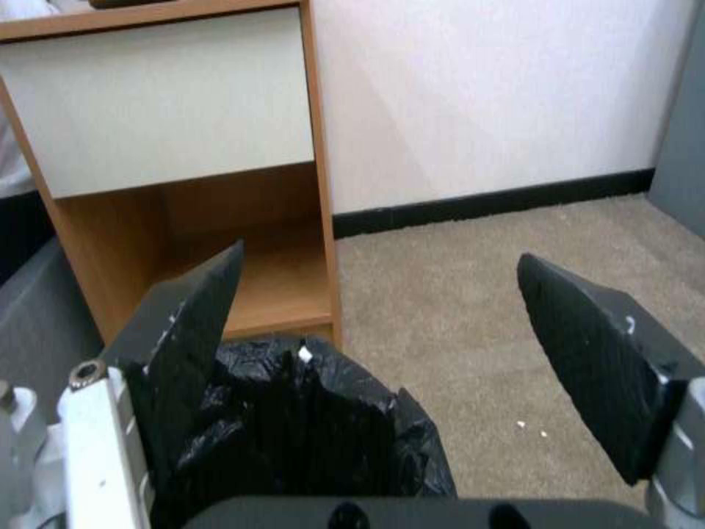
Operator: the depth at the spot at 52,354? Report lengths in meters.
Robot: about 0.550 m
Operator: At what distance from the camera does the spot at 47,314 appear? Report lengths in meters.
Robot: about 0.549 m
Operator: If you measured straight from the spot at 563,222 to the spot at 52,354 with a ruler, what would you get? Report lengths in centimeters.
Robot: about 102.4 cm
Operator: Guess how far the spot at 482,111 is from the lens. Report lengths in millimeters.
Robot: about 807 mm
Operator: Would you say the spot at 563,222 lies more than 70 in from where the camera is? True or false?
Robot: false
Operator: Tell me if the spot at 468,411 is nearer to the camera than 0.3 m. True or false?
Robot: false
